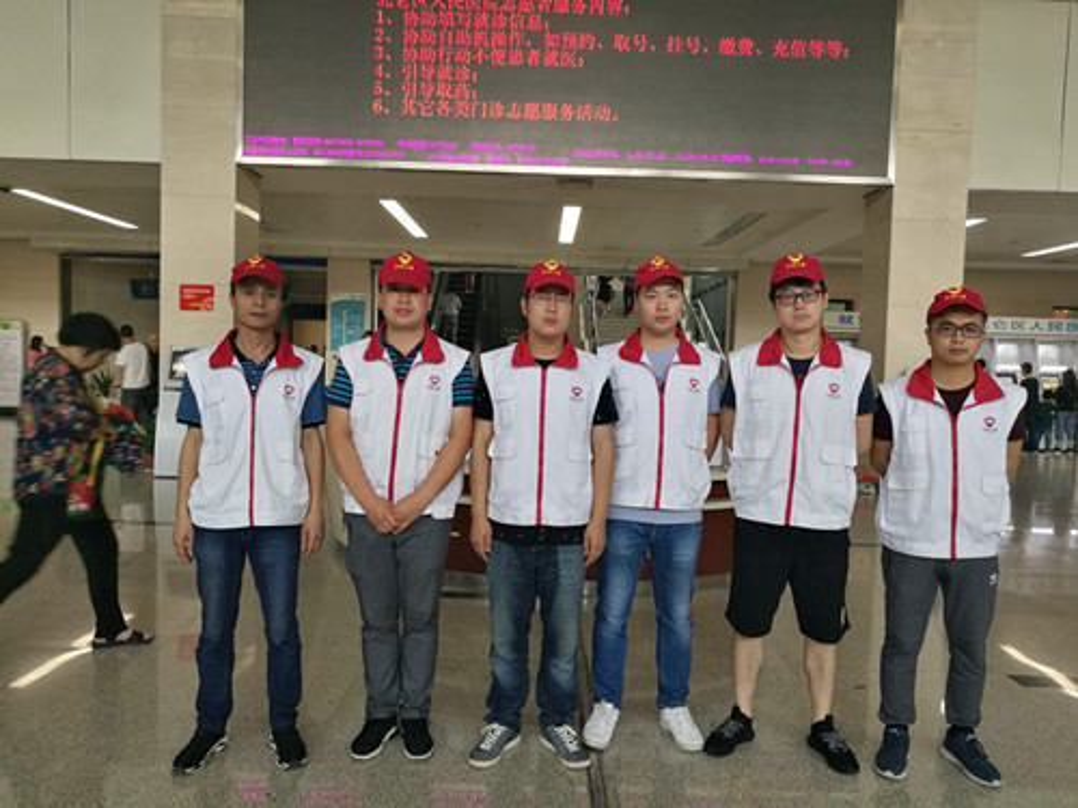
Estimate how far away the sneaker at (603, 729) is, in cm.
319.2
